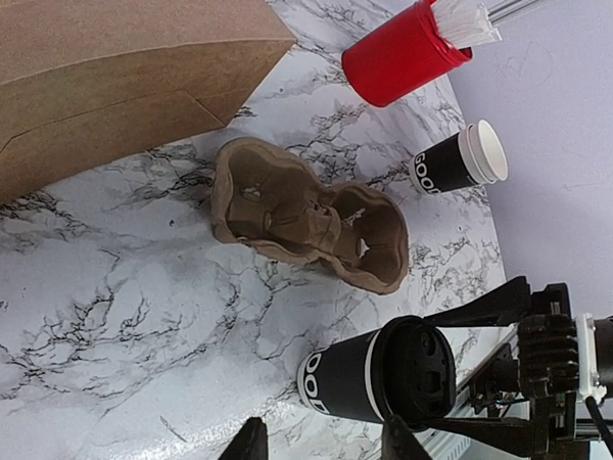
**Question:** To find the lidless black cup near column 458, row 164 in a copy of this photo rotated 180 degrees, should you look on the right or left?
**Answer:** left

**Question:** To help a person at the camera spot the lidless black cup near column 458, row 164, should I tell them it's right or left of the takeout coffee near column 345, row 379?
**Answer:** right

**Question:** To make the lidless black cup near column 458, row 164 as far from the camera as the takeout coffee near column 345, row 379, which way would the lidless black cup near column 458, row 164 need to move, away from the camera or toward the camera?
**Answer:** toward the camera

